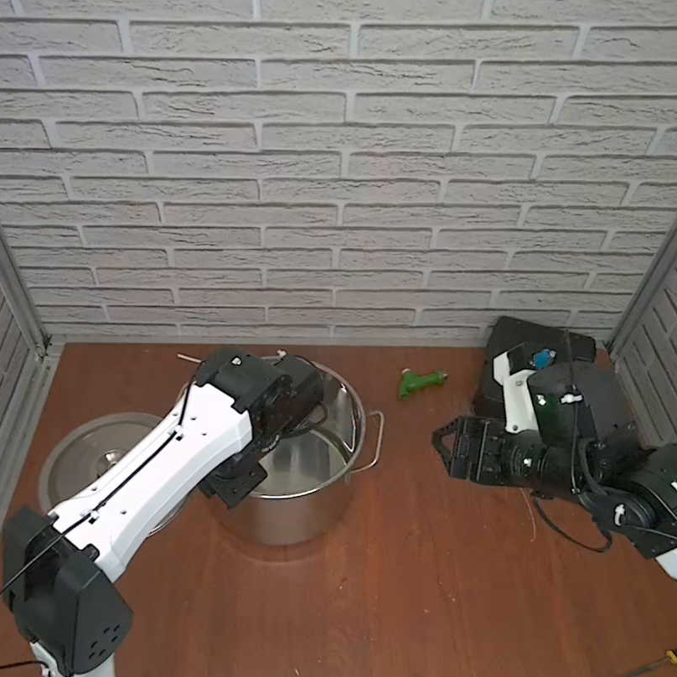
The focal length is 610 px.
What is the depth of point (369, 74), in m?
0.870
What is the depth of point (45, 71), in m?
0.865
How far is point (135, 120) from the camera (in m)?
0.922
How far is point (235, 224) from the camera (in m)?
1.064
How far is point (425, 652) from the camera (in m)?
0.857
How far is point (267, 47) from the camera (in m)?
0.836
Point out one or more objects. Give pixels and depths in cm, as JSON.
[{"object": "stainless steel pot lid", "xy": [85, 455], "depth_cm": 103.4}, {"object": "yellow handled screwdriver", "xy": [670, 658], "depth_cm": 84.5}, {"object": "green plastic tap", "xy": [410, 381], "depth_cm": 115.5}]
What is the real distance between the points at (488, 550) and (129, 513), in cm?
66.2
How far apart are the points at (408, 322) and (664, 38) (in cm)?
59.6
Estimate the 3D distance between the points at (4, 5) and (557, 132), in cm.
80.7
